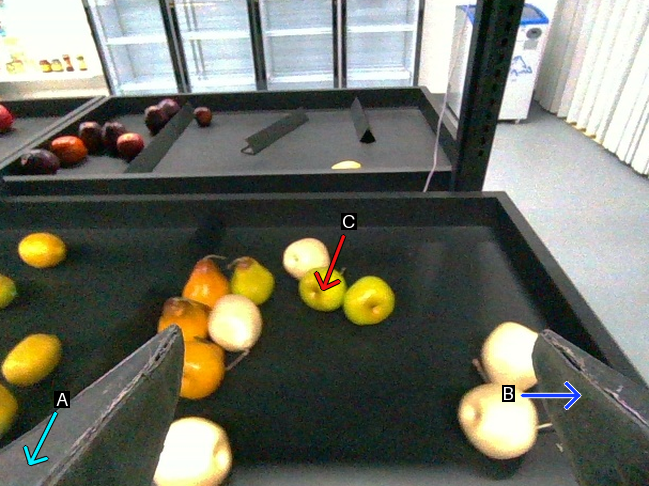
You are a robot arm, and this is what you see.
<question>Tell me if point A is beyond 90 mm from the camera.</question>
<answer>No.</answer>
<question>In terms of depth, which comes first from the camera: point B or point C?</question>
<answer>Point B is nearer.</answer>
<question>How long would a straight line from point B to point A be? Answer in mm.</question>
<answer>Approximately 95 mm.</answer>
